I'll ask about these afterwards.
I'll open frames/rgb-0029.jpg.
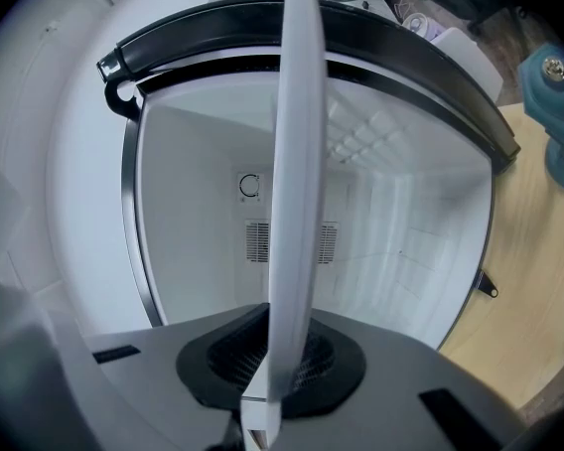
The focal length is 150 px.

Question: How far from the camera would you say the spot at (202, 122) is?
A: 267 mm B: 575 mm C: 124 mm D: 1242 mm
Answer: C

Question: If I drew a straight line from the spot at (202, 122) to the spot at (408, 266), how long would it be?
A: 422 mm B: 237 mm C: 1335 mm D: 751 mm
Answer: A

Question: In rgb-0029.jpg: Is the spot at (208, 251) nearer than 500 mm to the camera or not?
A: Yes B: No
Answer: A

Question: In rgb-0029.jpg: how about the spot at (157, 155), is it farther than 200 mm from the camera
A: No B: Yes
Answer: A

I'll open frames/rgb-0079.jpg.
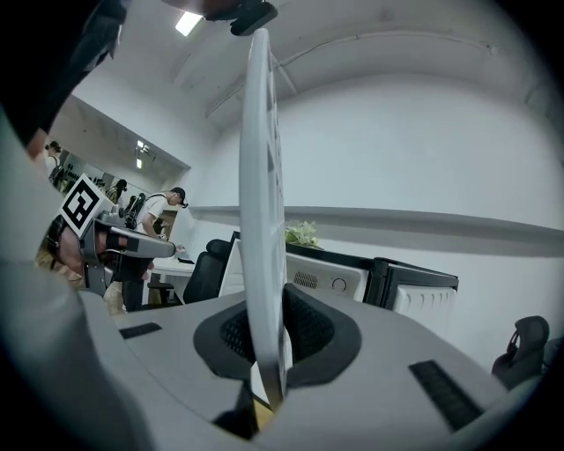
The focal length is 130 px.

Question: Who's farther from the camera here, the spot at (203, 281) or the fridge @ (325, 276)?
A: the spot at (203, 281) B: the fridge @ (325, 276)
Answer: A

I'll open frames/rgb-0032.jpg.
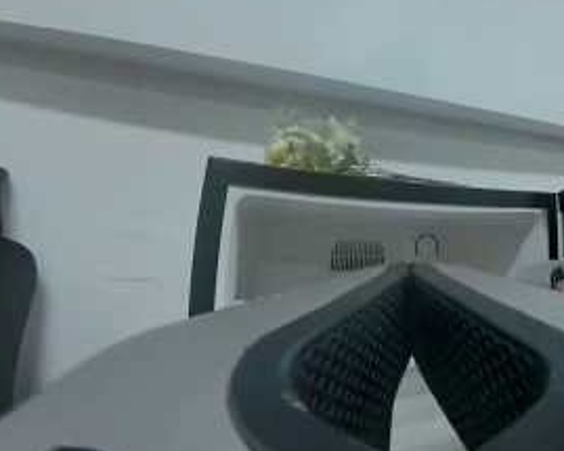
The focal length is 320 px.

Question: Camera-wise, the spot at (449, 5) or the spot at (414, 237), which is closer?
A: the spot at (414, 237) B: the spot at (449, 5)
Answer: A

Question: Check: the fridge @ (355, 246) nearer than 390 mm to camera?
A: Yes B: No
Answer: B

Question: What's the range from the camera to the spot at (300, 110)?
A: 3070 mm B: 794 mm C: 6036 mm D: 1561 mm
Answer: B

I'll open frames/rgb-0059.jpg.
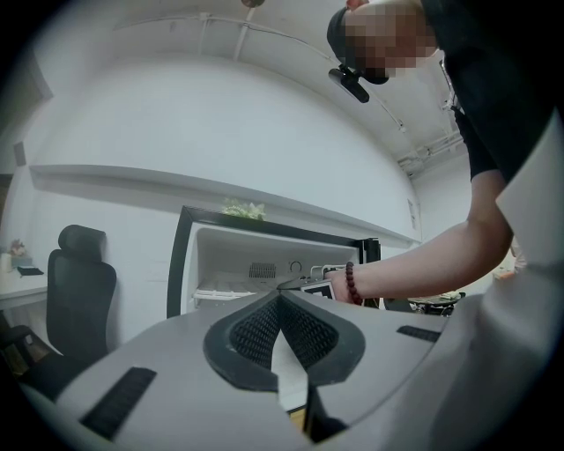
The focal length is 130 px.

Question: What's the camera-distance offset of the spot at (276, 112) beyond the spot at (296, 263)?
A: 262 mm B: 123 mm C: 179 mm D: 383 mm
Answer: D

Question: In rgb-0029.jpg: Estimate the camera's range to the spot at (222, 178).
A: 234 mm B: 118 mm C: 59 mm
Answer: A

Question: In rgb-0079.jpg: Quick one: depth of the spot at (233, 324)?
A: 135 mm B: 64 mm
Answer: B

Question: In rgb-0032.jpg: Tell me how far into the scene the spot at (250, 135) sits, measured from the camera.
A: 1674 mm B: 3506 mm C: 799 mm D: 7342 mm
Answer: C

